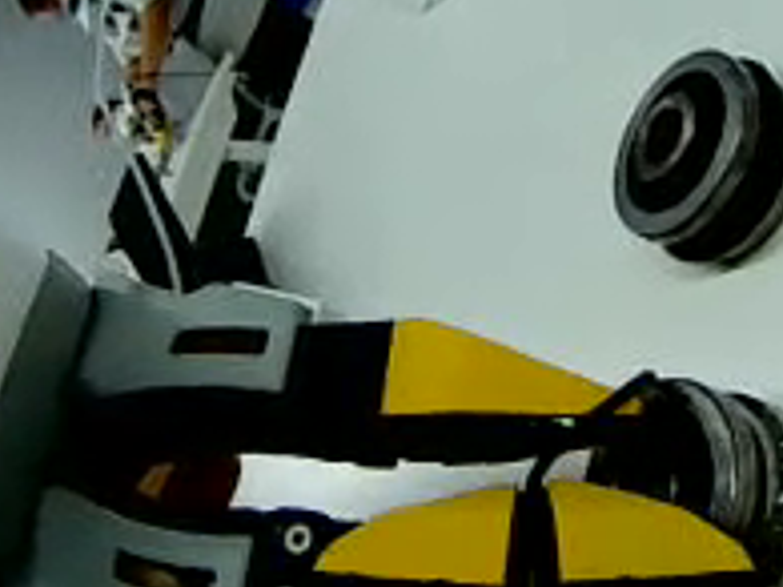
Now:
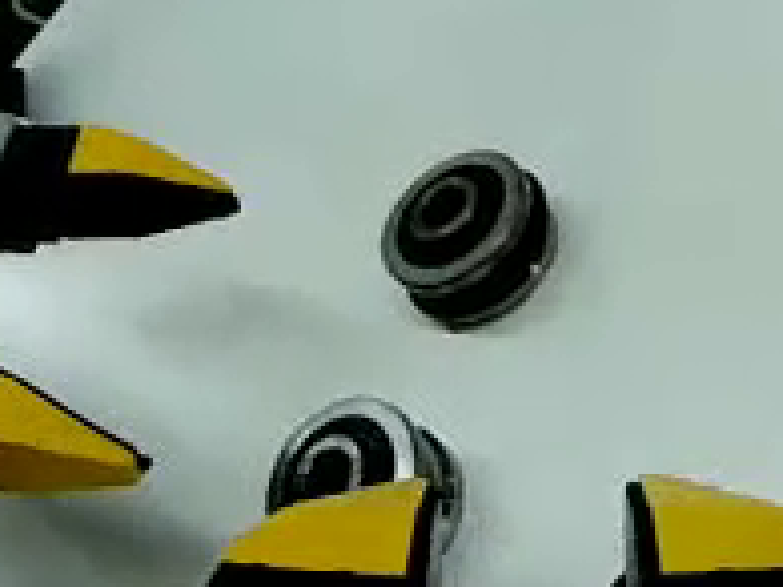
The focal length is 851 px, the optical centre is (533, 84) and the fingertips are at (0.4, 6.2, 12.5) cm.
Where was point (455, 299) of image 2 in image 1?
[715, 229]
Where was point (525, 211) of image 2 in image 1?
[752, 98]
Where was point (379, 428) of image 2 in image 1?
[680, 409]
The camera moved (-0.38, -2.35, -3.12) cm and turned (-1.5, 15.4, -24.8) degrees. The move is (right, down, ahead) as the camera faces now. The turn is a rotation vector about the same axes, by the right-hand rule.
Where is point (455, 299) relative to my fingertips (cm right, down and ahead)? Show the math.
In image 1: (715, 229)
Lens distortion: small
With the camera's turn undone = (715, 229) rotated by (1.5, -15.4, 24.8) degrees = (419, 219)
Disparity in y = 219 - 299 = -80 px
Pixels from centre = 219 - 84 = 135 px
Depth = (focal length × move down - pixels from centre × move ahead) / disparity = (851 × (-2.35) - 135 × (-3.12)) / (-80) = (-1999.85 - (-421.2)) / (-80) = -1578.65 / (-80) = 19.7 cm
Right of the camera = (x - centre x) × depth / focal length = (455 - 533) × 19.7 / 851 = -1.8 cm
Down from the camera = (y - centre y) × depth / focal length = (299 - 84) × 19.7 / 851 = 5.0 cm
From the fingertips = (right, down, depth) - fingertips = (-1.8, 5.0, 19.7) - (0.4, 6.2, 12.5) = (-2.2, -1.2, 7.2) cm
Between the fingers? no
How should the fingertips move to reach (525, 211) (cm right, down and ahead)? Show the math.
In image 1: (752, 98)
Lens distortion: small
With the camera's turn undone = (752, 98) rotated by (1.5, -15.4, 24.8) degrees = (505, 116)
Disparity in y = 116 - 211 = -95 px
Pixels from centre = 116 - 84 = 32 px
Depth = (focal length × move down - pixels from centre × move ahead) / disparity = (851 × (-2.35) - 32 × (-3.12)) / (-95) = (-1999.85 - (-99.84)) / (-95) = -1900.01 / (-95) = 20.0 cm
Right of the camera = (x - centre x) × depth / focal length = (525 - 533) × 20.0 / 851 = -0.2 cm
Down from the camera = (y - centre y) × depth / focal length = (211 - 84) × 20.0 / 851 = 3.0 cm
From the fingertips = (right, down, depth) - fingertips = (-0.2, 3.0, 20.0) - (0.4, 6.2, 12.5) = (-0.6, -3.2, 7.5) cm
Between the fingers? no
